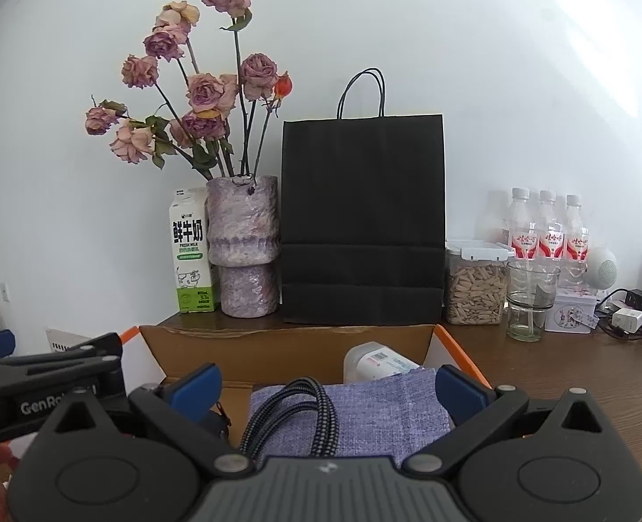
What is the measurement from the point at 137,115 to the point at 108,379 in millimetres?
750

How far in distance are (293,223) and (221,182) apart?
0.14 m

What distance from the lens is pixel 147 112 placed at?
641 millimetres

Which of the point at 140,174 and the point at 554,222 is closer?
the point at 554,222

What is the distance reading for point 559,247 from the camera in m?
0.48

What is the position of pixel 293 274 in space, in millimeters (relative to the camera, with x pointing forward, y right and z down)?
(521, -44, 21)

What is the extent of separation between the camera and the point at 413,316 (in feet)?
1.61

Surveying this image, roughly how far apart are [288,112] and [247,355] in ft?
1.50

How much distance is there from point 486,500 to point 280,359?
302 millimetres

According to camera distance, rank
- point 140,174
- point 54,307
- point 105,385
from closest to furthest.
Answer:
1. point 105,385
2. point 140,174
3. point 54,307

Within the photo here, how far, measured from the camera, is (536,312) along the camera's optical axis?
1.335ft

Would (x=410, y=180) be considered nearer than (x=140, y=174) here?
Yes

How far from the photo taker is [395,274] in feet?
1.61

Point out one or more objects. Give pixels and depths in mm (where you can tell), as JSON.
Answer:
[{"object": "white bottle", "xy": [377, 360], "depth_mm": 254}, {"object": "purple cloth pouch", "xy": [373, 407], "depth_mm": 193}, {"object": "glass", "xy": [530, 298]}, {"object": "seed jar", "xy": [477, 283], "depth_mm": 468}, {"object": "braided handle", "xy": [315, 407]}]

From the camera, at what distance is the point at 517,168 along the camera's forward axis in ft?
1.69

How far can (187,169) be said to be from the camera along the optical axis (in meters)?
0.65

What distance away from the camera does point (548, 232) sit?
0.48 metres

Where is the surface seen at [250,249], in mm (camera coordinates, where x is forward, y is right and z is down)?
(526, -113, -19)
